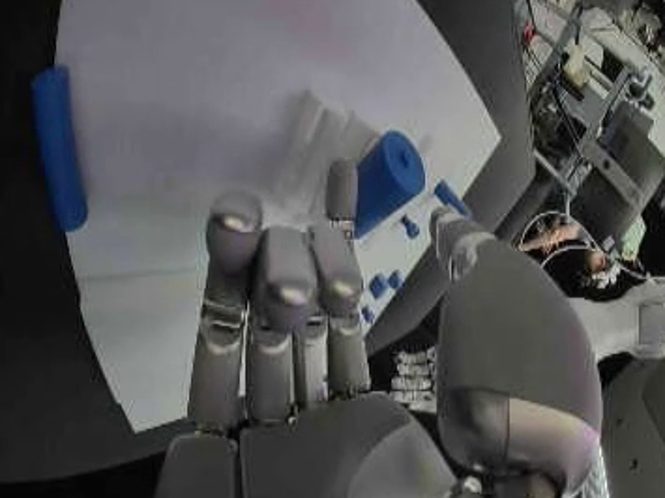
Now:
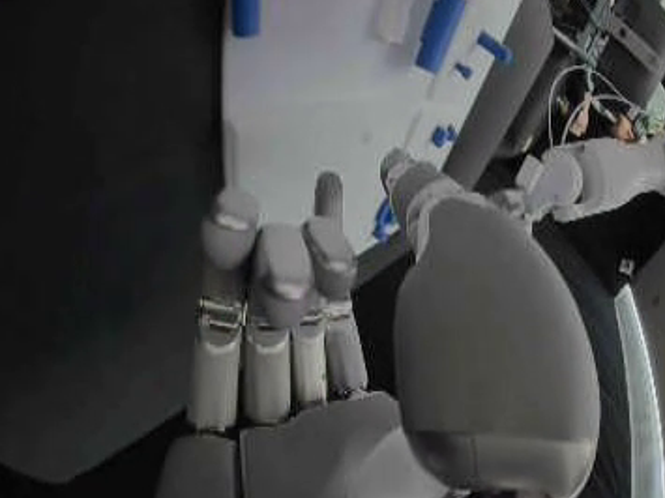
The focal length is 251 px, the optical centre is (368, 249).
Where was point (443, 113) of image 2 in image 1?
[384, 262]
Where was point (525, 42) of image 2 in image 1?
[499, 181]
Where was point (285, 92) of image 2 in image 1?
[155, 254]
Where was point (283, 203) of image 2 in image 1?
[170, 345]
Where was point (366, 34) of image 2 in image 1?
[262, 193]
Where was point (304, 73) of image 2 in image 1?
[177, 236]
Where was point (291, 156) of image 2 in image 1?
[173, 308]
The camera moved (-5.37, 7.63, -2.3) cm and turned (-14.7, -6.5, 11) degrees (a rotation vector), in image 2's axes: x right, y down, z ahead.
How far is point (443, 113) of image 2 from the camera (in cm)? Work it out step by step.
Same point in image 1: (384, 262)
Lens distortion: too large to triangulate
Depth ≈ 31.3 cm
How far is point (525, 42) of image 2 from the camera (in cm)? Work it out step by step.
Same point in image 1: (499, 181)
Lens distortion: too large to triangulate
Depth ≈ 37.0 cm
